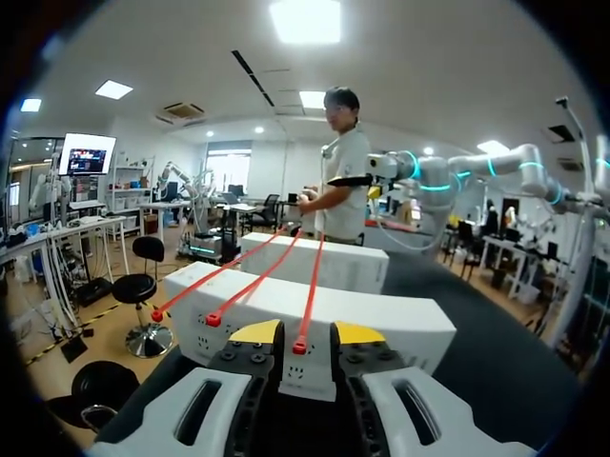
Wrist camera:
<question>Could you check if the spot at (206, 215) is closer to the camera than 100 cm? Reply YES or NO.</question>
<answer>NO</answer>
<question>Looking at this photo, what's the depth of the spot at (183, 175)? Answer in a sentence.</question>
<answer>In this image, the depth of the spot at (183, 175) is roughly 221 cm.</answer>
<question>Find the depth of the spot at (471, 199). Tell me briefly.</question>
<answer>The camera depth at the spot at (471, 199) is 425 cm.</answer>
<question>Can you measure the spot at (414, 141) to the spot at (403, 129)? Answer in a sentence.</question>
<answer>From the spot at (414, 141) to the spot at (403, 129) it is 58 cm.</answer>
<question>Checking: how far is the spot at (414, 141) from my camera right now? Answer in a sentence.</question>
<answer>The spot at (414, 141) has a depth from the camera of 382 cm.</answer>
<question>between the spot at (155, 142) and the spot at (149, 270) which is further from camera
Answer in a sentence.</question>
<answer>Of the spot at (155, 142) and the spot at (149, 270), the one with the larger depth is the spot at (155, 142).</answer>
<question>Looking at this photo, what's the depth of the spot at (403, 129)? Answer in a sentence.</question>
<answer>The distance from the camera to the spot at (403, 129) comes out to 344 cm.</answer>
